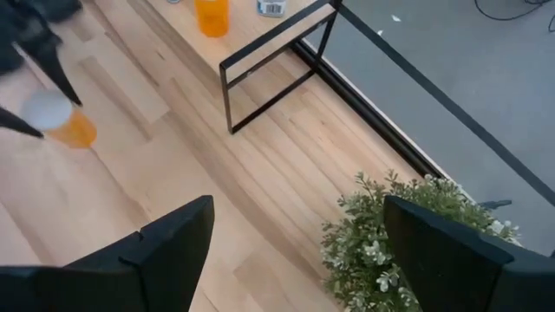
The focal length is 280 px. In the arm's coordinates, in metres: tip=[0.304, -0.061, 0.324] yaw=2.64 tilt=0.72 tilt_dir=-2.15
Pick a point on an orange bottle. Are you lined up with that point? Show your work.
Orange bottle: at (212, 16)
Spot straight below the gripper: (267, 248)
Error right in the image ≈ -0.074 m
Error up in the image ≈ 0.246 m
Image right, in the arm's axes = (cos(yaw), sin(yaw)) = (cos(2.64), sin(2.64)) = (-0.877, 0.481)
Image up, in the arm's axes = (-sin(yaw), cos(yaw)) = (-0.481, -0.877)
Move = error right * image right + error up * image up = -0.074 * (-0.877, 0.481) + 0.246 * (-0.481, -0.877) = (-0.053, -0.251) m
Goal = tip + move = (0.304, -0.061) + (-0.053, -0.251) = (0.251, -0.312) m
Length of the move = sqrt((-0.053)^2 + (-0.251)^2) = 0.257 m
Lined up (within 0.02 m)? 0.257 >= 0.02, so no
